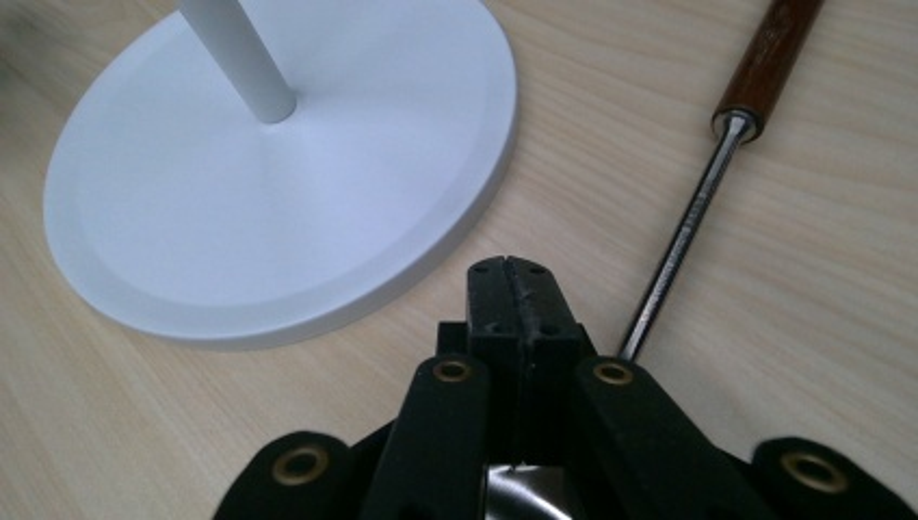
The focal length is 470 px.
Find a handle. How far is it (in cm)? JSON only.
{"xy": [763, 70], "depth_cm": 16.4}
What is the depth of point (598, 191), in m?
0.174
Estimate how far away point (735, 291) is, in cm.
15.0
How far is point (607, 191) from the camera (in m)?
0.173
